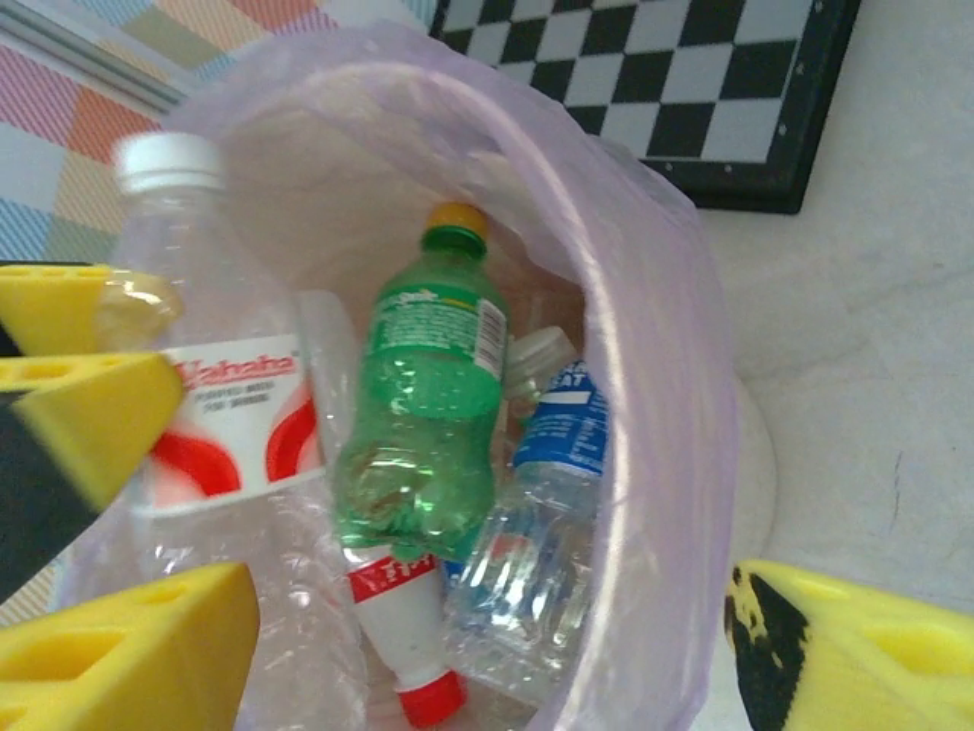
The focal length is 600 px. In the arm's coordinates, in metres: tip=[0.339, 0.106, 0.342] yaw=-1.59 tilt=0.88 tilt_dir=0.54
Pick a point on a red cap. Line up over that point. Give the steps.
Red cap: pixel (432, 701)
Going straight down, the gripper lands at: (586, 574)
Gap right in the image ~ -0.124 m
Gap up in the image ~ -0.065 m
Image right, in the arm's axes = (cos(yaw), sin(yaw)) = (cos(-1.59), sin(-1.59)) = (-0.019, -1.000)
Image up, in the arm's axes = (-sin(yaw), cos(yaw)) = (1.000, -0.019)
Move = gap right * image right + gap up * image up = -0.124 * (-0.019, -1.000) + (-0.065) * (1.000, -0.019) = (-0.063, 0.125) m
Goal = tip + move = (0.339, 0.106) + (-0.063, 0.125) = (0.276, 0.231) m
Length of the move = sqrt((-0.063)**2 + 0.125**2) = 0.140 m
Already lined up (within 0.02 m)? 0.140 >= 0.02, so no
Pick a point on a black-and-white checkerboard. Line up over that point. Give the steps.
Black-and-white checkerboard: pixel (670, 76)
Going straight down, the gripper lands at: (586, 574)
Gap right in the image ~ -0.025 m (as if seen from straight overhead; perspective puts the point's pixel right of the landing spot)
Gap up in the image ~ 0.310 m
Image right, in the arm's axes = (cos(yaw), sin(yaw)) = (cos(-1.59), sin(-1.59)) = (-0.019, -1.000)
Image up, in the arm's axes = (-sin(yaw), cos(yaw)) = (1.000, -0.019)
Move = gap right * image right + gap up * image up = -0.025 * (-0.019, -1.000) + 0.310 * (1.000, -0.019) = (0.310, 0.019) m
Goal = tip + move = (0.339, 0.106) + (0.310, 0.019) = (0.649, 0.125) m
Length of the move = sqrt(0.310**2 + 0.019**2) = 0.311 m
Already lined up (within 0.02 m)? 0.311 >= 0.02, so no
